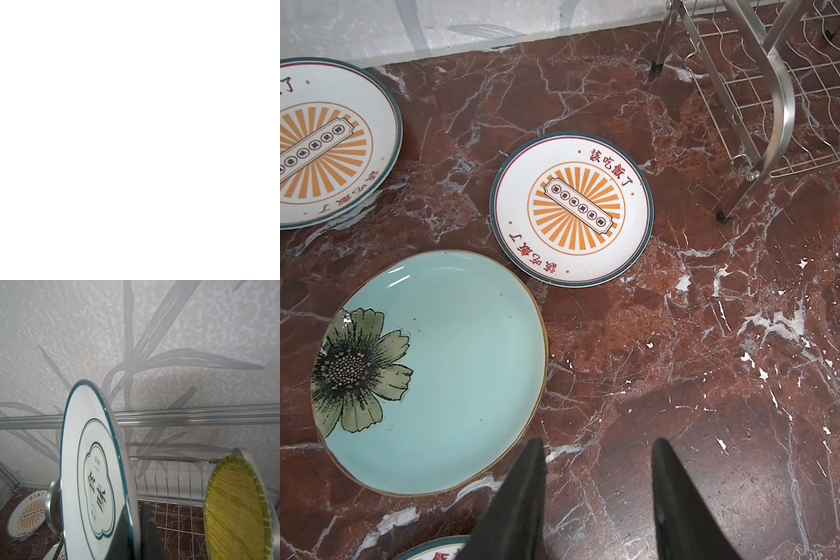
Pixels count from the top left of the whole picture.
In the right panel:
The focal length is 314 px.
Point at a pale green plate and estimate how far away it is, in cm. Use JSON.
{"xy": [438, 374], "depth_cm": 29.3}
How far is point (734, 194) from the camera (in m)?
0.35
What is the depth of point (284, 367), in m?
0.28
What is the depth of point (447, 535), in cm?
26.6
